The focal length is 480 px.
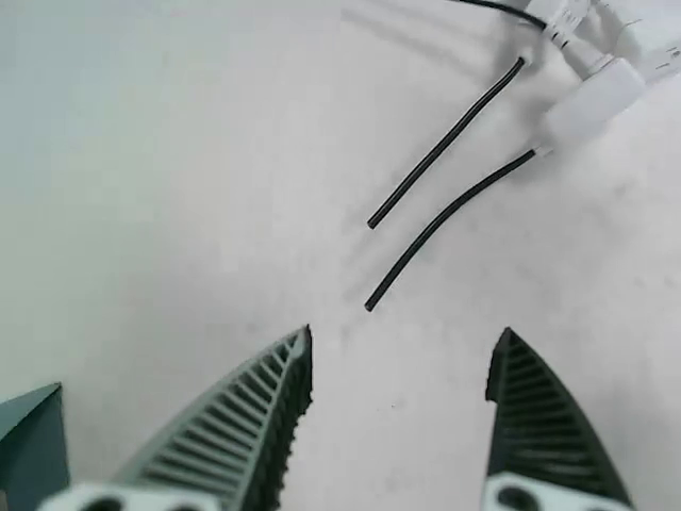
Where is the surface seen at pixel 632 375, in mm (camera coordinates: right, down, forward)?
(136, 57, 218)

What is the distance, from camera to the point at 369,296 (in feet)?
0.801

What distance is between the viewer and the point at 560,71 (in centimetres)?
24.8

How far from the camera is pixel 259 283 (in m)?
0.256

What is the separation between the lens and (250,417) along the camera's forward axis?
0.318 ft

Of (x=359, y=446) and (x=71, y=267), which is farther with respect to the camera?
(x=71, y=267)

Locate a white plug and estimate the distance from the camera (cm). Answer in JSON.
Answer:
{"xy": [591, 100], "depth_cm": 23.8}

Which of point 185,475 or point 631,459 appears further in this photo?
point 631,459

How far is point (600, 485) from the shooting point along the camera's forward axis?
0.080 metres

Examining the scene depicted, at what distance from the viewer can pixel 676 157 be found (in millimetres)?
233

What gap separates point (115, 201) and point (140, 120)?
0.166 feet

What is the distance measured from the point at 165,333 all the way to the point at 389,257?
0.126 meters

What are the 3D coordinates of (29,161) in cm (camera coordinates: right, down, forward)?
(-18.3, -5.4, 29.7)

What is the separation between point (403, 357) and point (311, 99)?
14.8cm

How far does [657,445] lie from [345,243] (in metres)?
0.167

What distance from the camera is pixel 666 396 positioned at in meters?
0.214

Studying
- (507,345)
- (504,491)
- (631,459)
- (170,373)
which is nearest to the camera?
(504,491)

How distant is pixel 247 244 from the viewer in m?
0.261
